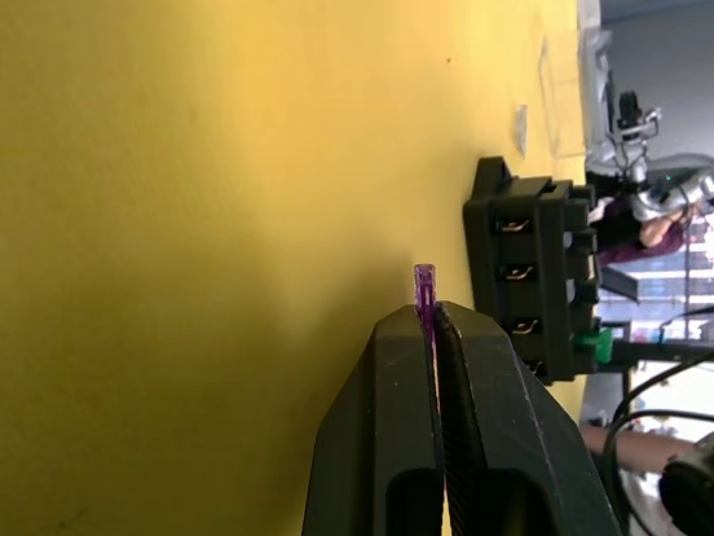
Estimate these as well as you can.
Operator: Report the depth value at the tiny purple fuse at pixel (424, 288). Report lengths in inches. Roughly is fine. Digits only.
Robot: 4
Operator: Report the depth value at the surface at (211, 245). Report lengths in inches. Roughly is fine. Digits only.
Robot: 3
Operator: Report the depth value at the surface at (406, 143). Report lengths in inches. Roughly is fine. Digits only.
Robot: 5
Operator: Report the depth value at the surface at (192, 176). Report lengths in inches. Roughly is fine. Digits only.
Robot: 3
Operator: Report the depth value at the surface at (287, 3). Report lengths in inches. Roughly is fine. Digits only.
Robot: 3
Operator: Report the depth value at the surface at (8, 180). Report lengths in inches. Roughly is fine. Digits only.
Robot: 2
